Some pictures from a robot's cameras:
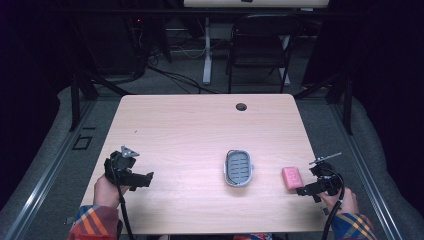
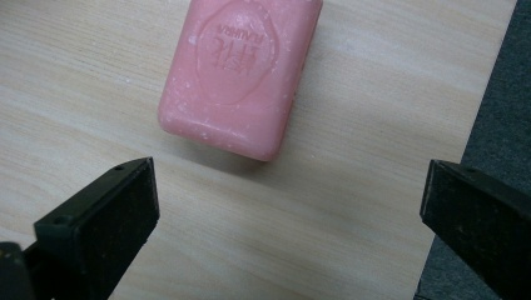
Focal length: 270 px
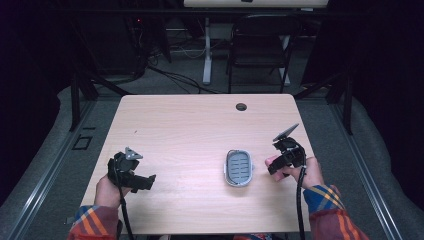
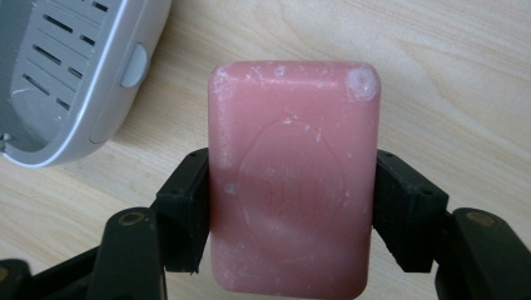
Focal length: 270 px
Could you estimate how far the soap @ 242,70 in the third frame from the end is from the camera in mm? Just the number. 107
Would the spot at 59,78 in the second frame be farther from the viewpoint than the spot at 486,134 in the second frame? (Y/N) N
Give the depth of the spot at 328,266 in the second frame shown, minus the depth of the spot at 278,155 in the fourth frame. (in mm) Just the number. 54
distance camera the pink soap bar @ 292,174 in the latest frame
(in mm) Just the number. 79
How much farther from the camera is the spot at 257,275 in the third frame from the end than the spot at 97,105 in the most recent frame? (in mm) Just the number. 23
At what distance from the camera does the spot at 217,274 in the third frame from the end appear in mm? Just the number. 136
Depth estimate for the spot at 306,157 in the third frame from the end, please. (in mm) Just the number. 134
